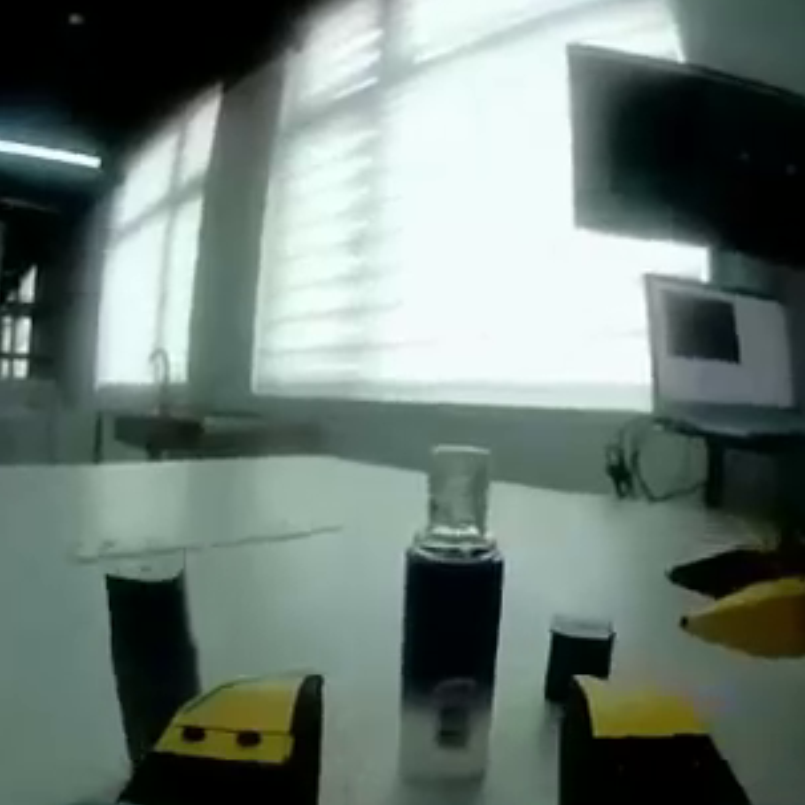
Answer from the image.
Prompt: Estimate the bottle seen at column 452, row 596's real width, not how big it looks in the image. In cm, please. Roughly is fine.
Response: 3

